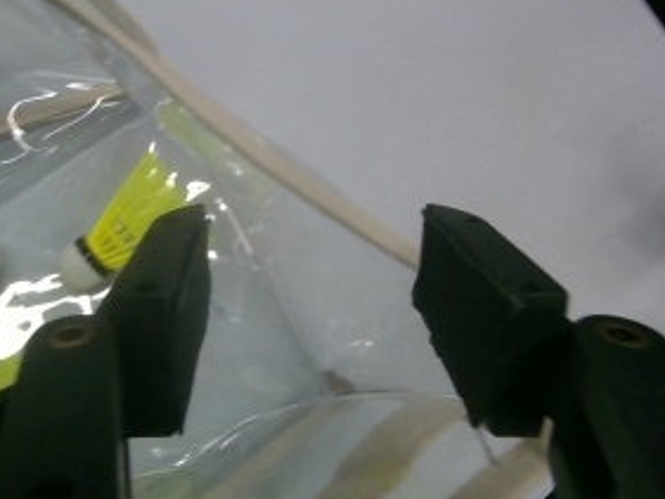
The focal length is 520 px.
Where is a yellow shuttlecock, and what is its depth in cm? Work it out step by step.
Pixel: (147, 197)
Edge pixels: (62, 282), (170, 173)
Size in pixels = √((170 - 62)² + (282 - 173)²) = 153 px
True size ≈ 8.8 cm
Distance from the camera = focal length · true size / size in pixels = 520 · 8.8 / 153 = 29.9 cm
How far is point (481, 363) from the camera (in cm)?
7.8
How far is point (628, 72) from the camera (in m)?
0.519
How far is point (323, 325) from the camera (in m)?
0.331
